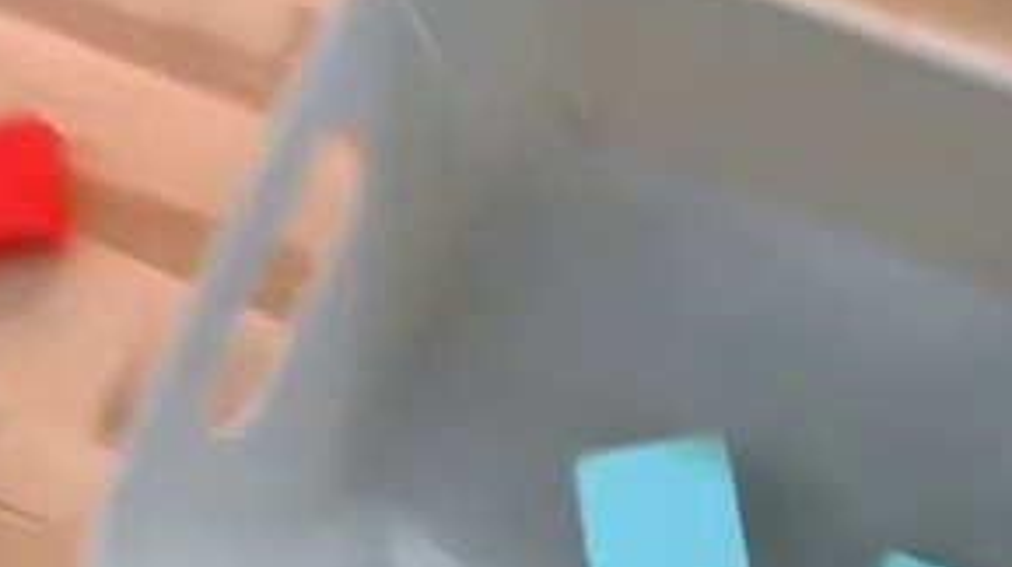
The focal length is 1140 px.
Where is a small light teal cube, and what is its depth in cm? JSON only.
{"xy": [663, 526], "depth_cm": 21.6}
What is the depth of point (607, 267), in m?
0.254
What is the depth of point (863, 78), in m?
0.185
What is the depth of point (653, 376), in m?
0.251
